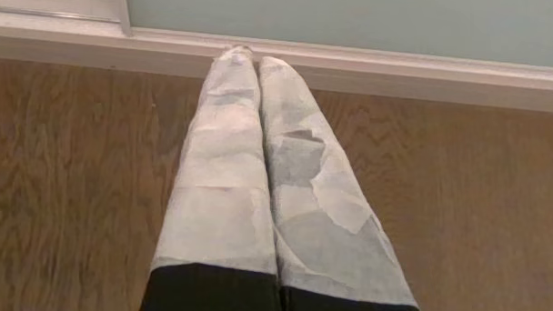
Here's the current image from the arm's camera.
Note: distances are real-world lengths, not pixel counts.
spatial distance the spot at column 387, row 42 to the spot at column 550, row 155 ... 11.7in
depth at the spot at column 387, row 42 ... 28.3in
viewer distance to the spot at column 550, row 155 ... 33.1in
